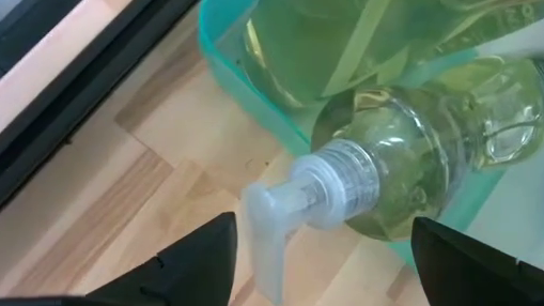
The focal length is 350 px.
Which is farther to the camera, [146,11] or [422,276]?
[146,11]

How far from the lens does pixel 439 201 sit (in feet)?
0.423

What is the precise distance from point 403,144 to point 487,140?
0.193 feet

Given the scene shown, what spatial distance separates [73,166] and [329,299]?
17.7 centimetres

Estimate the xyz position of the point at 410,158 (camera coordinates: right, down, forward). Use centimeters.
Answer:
(4.9, 0.2, 11.9)

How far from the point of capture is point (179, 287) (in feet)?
0.213

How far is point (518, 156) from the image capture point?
0.167 m

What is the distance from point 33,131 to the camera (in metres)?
0.178

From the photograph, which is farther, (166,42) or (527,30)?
(527,30)

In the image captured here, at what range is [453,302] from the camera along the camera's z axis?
3.07 inches

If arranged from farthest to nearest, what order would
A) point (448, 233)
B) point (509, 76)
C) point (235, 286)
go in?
point (235, 286)
point (509, 76)
point (448, 233)

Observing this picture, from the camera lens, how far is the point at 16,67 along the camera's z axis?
0.185m

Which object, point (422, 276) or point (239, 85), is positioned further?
point (239, 85)

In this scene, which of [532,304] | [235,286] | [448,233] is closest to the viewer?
[532,304]

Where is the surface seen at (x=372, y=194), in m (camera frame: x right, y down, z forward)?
(0.033, 0.014, 0.111)

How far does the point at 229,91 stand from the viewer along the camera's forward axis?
0.212 meters

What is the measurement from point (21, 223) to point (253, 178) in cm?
12.5

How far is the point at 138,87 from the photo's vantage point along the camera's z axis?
0.204 m

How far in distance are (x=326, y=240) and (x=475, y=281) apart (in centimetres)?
16.4

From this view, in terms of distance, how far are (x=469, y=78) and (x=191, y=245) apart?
0.471 feet

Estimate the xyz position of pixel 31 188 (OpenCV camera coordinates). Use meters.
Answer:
(-0.126, 0.019, 0.189)

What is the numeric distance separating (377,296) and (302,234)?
7.6 centimetres

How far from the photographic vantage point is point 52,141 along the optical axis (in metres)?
0.182
